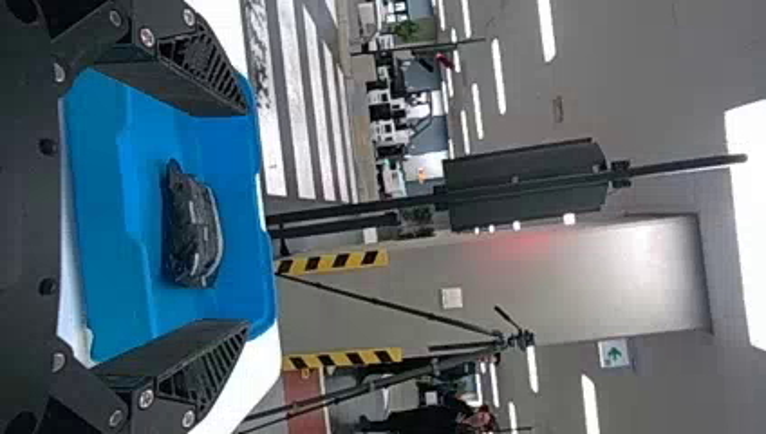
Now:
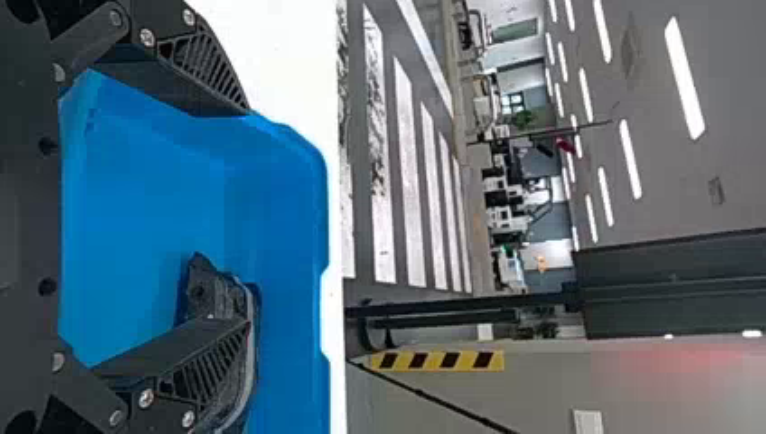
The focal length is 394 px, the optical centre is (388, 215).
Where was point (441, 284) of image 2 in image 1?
[330, 196]
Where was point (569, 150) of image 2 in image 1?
[448, 66]
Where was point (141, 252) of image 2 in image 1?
[132, 159]
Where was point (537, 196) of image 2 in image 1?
[418, 109]
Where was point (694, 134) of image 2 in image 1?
[548, 57]
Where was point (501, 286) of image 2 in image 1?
[385, 196]
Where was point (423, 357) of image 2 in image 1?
[317, 260]
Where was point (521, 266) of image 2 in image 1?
[403, 178]
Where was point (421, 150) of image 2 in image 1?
[305, 59]
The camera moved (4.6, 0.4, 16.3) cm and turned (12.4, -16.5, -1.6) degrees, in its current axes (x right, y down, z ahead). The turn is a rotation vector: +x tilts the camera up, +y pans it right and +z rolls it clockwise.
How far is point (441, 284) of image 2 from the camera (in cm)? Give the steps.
Same point in image 1: (330, 196)
Lens distortion: small
Corrected for the turn = (330, 196) rotated by (-12.4, 16.5, 1.6) degrees = (444, 282)
Disparity in x = 444 − 441 = 3 px, too small to triangulate
Depth by eye ≈ 454.9 cm
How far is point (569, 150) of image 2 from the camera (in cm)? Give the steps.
Same point in image 1: (448, 66)
Lens distortion: small
Corrected for the turn = (448, 66) rotated by (-12.4, 16.5, 1.6) degrees = (569, 152)
Disparity in y = 152 − 150 = 2 px, too small to triangulate
Depth by eye ≈ 686.1 cm
